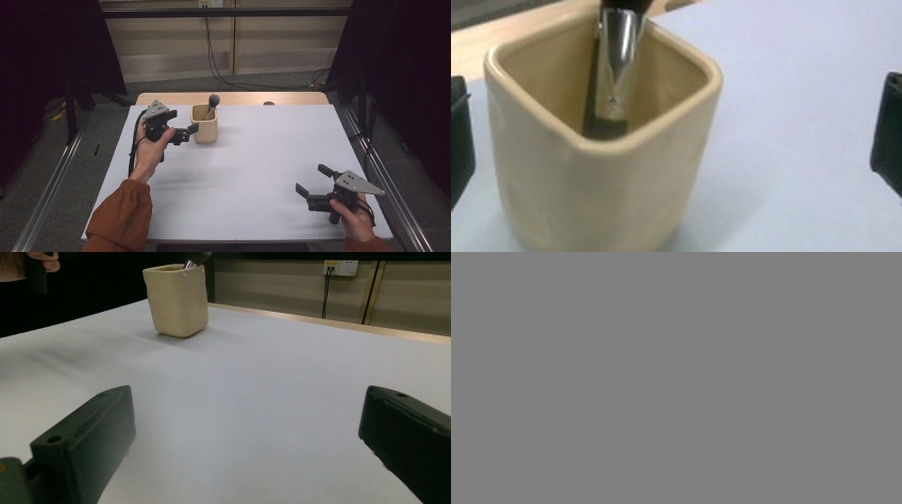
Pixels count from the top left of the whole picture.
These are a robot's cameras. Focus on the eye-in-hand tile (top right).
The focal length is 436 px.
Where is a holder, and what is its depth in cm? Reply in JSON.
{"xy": [600, 154], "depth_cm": 14.4}
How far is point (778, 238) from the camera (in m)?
0.247
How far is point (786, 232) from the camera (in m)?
0.250
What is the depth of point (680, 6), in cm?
49.3
